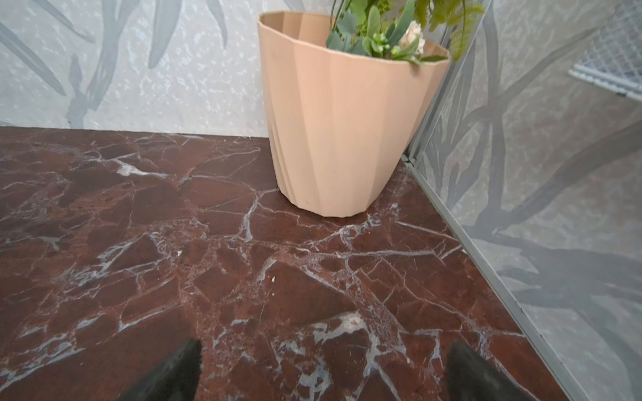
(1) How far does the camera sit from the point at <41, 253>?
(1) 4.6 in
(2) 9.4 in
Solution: (2)
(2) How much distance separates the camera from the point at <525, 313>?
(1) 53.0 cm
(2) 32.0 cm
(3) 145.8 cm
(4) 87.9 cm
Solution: (2)
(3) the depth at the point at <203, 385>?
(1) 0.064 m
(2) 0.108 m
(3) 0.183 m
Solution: (3)
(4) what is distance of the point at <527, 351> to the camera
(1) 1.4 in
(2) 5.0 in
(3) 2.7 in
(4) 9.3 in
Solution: (4)
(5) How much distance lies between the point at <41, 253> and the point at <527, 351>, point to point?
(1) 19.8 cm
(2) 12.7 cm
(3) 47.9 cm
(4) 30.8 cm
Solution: (3)
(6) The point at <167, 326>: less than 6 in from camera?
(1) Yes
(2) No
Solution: (2)
